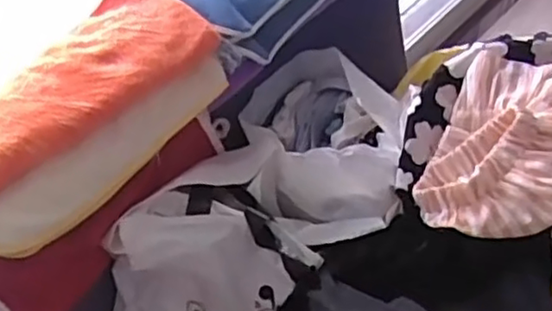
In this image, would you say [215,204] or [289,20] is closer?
[215,204]

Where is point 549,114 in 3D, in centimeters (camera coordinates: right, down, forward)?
(32.0, -4.8, 76.4)

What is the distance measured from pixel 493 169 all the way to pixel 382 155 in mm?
137

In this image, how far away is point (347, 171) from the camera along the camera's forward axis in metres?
0.797

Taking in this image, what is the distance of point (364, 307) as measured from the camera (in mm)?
546

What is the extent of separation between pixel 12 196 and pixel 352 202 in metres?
0.377

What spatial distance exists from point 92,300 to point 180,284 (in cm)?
10.8

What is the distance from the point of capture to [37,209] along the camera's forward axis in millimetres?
708

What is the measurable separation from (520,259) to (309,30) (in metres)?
0.422

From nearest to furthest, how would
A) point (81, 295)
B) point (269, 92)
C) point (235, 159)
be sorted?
point (81, 295) → point (235, 159) → point (269, 92)

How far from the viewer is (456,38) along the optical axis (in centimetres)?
207.9

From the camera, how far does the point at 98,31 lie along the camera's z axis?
31.94 inches

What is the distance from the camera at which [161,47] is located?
0.791 metres

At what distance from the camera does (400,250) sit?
744mm

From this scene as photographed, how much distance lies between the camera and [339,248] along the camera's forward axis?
0.781m

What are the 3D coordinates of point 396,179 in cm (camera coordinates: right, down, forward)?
(14.5, 2.9, 80.4)

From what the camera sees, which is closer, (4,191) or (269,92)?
(4,191)

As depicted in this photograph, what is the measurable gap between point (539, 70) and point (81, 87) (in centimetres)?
55.2

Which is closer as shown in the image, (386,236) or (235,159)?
(386,236)

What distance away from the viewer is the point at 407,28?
196.7cm

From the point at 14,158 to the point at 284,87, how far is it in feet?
1.287

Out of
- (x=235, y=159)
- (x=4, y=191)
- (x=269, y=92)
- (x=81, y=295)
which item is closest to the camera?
(x=4, y=191)

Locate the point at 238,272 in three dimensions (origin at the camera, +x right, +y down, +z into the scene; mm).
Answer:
(-42, 135, 780)
